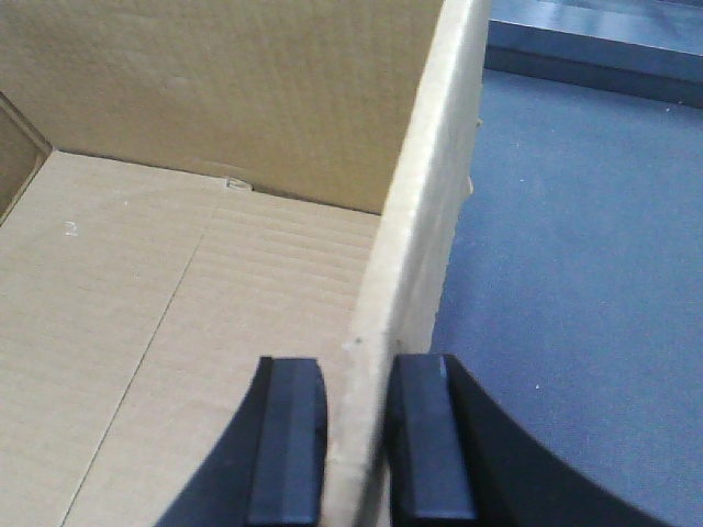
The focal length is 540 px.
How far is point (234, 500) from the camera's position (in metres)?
0.070

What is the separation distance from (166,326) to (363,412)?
0.248 m

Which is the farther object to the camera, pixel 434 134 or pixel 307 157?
pixel 307 157

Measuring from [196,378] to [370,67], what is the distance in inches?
7.30

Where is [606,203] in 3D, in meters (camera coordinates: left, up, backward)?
(-0.295, 0.045, -0.629)

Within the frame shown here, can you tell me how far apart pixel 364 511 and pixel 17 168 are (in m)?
0.367

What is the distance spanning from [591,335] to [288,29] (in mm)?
431

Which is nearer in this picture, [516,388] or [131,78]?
[131,78]

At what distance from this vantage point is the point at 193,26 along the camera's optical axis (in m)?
0.251

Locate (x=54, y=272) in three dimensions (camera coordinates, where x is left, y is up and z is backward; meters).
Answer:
(0.184, -0.019, -0.339)

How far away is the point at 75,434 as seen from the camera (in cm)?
28.7

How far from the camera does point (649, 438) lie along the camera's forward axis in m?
0.457

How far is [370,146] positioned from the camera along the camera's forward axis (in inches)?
11.20

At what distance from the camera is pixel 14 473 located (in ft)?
0.917

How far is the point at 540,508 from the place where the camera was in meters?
0.064

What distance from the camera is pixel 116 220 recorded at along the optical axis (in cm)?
35.5

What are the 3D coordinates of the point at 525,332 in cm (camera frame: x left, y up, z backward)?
(-17.0, -8.7, -52.8)

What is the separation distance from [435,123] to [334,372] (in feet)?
0.666

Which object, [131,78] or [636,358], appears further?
[636,358]

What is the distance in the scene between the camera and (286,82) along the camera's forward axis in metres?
0.263

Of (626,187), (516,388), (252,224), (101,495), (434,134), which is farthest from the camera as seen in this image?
(626,187)

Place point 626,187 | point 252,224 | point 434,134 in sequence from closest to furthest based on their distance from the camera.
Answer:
point 434,134
point 252,224
point 626,187

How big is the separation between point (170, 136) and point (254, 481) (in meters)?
0.294
